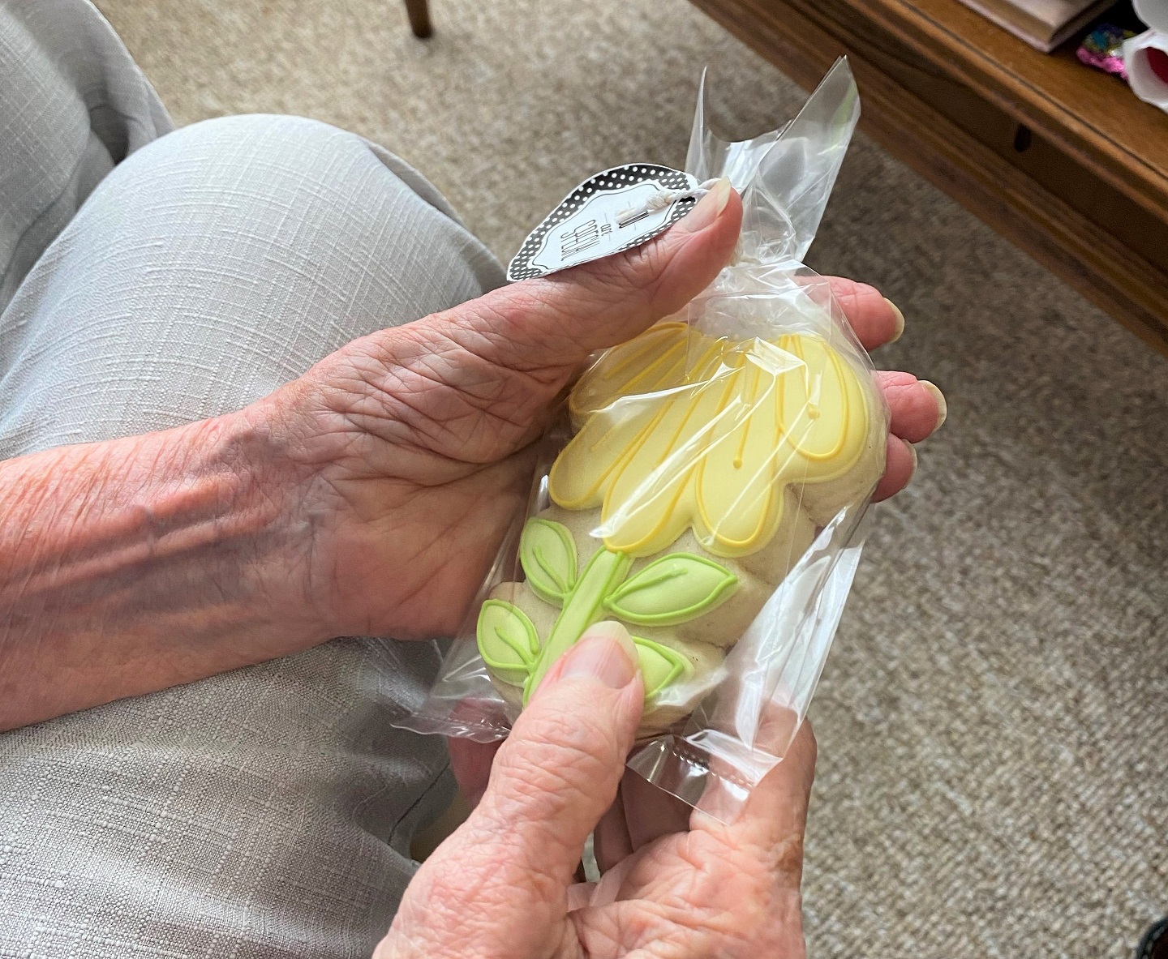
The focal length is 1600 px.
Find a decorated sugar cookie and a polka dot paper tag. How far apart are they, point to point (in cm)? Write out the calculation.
Decorated sugar cookie: pixel (684, 504), depth ~ 35.4 cm
Polka dot paper tag: pixel (605, 217), depth ~ 36.7 cm
Gap in the image plane ~ 6.8 cm
Depth gap = 36.7 - 35.4 = 1.3 cm
Straight-line distance = sqrt(gap in the image plane**2 + depth gap**2) = sqrt(6.8**2 + 1.3**2) = 6.9 cm
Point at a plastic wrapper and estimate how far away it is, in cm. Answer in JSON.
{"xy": [697, 493], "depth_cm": 35.3}
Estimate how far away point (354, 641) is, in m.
0.39
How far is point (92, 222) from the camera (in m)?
0.41
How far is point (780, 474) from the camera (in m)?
0.35
